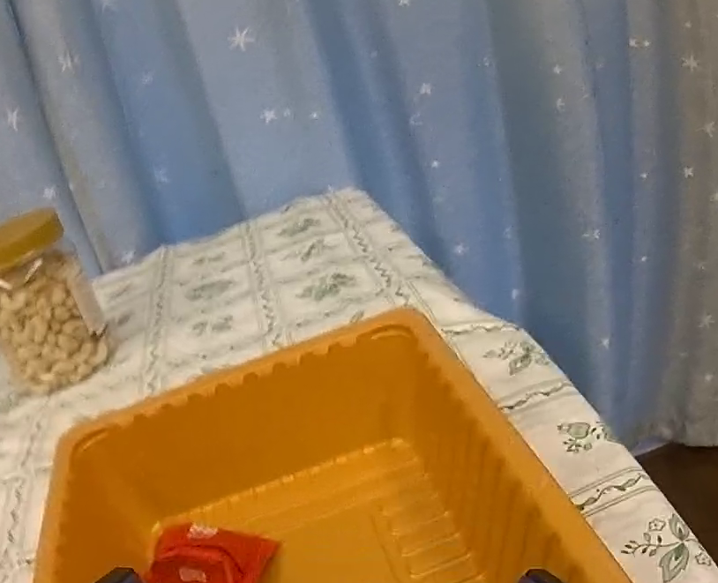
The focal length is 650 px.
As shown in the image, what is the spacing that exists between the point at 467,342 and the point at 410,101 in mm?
524

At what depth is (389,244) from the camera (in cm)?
60.6

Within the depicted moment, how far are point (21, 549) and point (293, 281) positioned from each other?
1.061 feet

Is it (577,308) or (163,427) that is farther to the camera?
(577,308)

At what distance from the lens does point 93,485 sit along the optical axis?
0.318m

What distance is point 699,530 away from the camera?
42.71 inches

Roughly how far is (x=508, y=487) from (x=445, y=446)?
0.221 feet

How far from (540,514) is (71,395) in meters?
0.417

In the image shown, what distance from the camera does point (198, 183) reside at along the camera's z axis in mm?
836

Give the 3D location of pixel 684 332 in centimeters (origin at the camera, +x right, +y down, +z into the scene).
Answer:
(62.1, 5.6, 115.9)

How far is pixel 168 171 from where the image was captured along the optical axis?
830 millimetres

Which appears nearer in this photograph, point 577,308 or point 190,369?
point 190,369

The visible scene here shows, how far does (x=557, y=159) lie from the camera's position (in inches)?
34.05

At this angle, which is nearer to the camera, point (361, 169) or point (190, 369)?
point (190, 369)

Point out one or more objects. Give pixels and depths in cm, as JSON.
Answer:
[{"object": "red candy", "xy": [207, 560], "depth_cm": 28.3}]

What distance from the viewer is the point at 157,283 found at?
67.3 centimetres

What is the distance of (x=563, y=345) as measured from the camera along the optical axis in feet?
3.356

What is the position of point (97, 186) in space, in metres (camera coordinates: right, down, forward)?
(-0.315, -0.138, 0.762)
